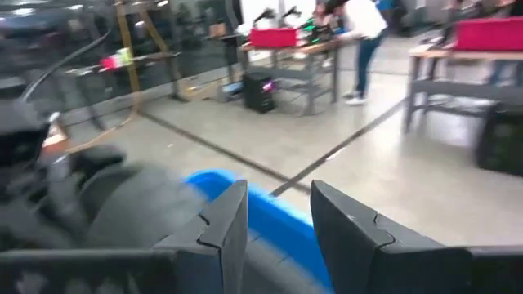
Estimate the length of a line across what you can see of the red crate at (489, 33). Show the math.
True size ≈ 22.5 cm
Edge pixels: (488, 19), (488, 51)
Size in pixels = 51 - 19 = 32 px
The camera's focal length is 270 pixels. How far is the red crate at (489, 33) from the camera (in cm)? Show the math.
Distance from the camera = focal length · true size / size in pixels = 270 · 22.5 / 32 = 189.8 cm
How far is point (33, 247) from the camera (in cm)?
19.0
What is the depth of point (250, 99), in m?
3.784
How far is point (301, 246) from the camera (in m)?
0.395
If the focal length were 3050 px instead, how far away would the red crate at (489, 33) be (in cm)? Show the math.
Distance from the camera = focal length · true size / size in pixels = 3050 · 22.5 / 32 = 2144.5 cm
